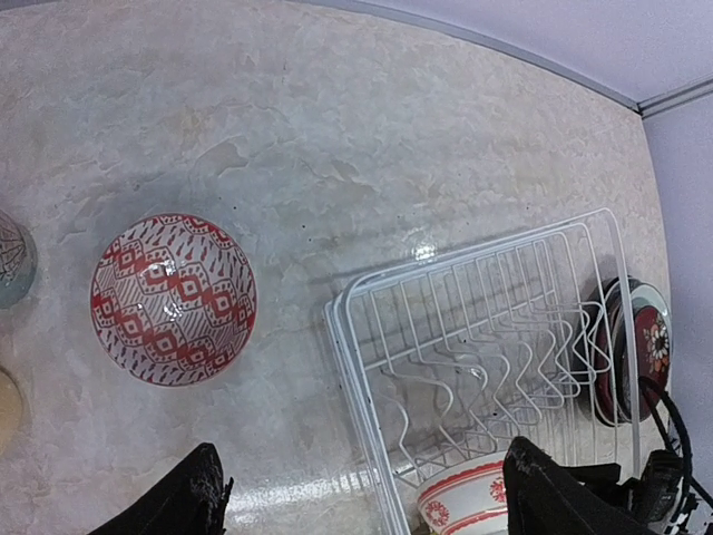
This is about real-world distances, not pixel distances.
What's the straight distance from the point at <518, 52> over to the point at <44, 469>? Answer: About 29.6 inches apart.
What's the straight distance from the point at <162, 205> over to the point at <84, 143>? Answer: About 3.8 inches apart.
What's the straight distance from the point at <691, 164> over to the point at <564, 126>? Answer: About 15.4 inches apart.
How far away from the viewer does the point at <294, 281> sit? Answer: 13.1 inches from the camera.
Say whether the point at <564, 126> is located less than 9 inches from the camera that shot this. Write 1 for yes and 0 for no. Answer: 0
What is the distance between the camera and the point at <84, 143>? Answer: It's about 10.7 inches away.
